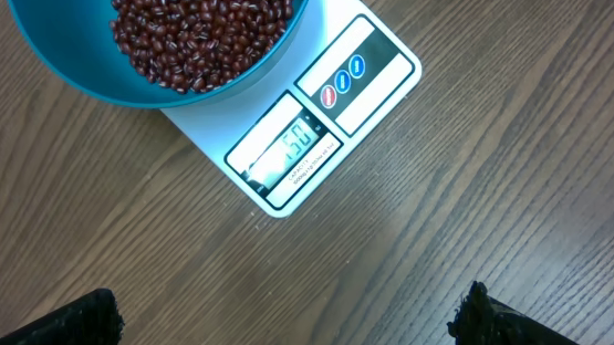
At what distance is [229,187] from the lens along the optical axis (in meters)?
0.27

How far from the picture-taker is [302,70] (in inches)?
10.00

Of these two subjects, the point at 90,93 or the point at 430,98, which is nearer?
the point at 90,93

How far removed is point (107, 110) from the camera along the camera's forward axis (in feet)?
0.93

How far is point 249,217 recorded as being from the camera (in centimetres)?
27.2

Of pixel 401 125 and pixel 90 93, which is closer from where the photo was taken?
pixel 90 93

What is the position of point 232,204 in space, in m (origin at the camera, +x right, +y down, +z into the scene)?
(-0.057, 0.024, 0.273)

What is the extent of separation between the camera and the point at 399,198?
265mm

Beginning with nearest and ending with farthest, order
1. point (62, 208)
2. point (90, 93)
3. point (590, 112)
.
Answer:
point (90, 93) < point (590, 112) < point (62, 208)

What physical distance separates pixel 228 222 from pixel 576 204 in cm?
25.2

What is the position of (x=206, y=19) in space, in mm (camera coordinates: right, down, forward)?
(-61, -93, 219)

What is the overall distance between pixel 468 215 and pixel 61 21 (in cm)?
29.3

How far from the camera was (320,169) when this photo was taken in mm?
256

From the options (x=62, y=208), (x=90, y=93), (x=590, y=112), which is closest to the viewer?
(x=90, y=93)

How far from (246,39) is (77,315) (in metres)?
0.19

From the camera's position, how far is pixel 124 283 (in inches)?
10.87

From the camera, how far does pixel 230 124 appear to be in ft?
0.84

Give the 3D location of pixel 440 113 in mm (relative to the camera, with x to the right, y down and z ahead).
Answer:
(97, -43, 266)

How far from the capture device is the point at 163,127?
0.28 metres

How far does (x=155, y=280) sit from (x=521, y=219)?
27.7 centimetres

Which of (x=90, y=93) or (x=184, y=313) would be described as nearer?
(x=90, y=93)

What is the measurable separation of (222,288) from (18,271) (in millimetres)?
174

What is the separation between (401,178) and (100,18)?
0.23 m
